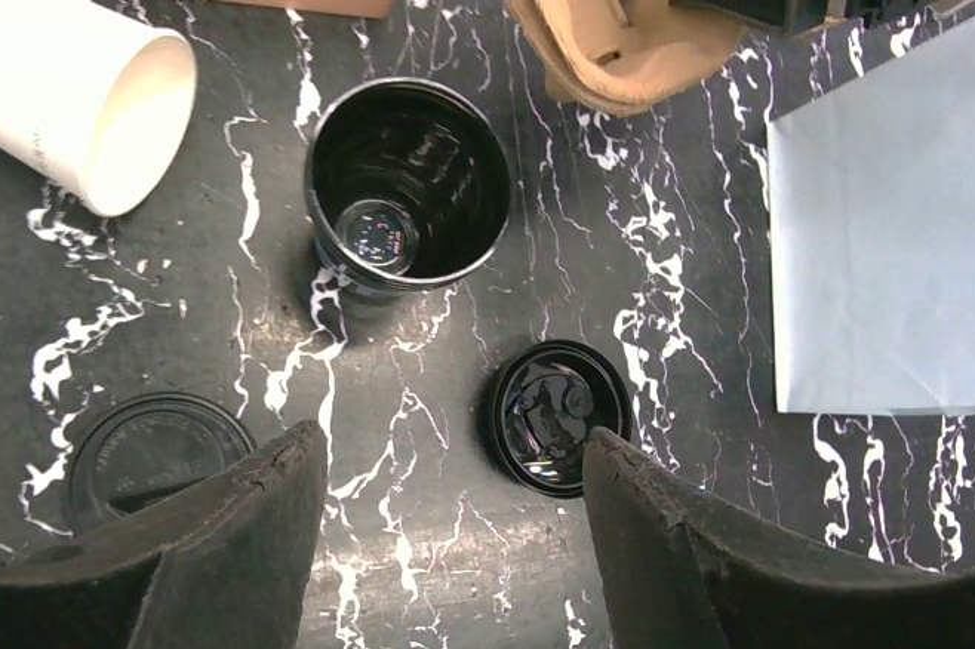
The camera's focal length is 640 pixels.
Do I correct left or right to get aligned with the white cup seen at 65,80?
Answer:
Pretty sure it's left.
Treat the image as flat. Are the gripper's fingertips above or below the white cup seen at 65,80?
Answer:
In the image, the gripper's fingertips are below the white cup seen at 65,80.
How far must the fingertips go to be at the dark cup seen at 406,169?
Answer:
Distance is 20.8 centimetres.
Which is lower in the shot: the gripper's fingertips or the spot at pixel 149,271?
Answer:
The gripper's fingertips are lower in the shot.
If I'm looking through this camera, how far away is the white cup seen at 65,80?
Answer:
I'd say 24.7 centimetres.
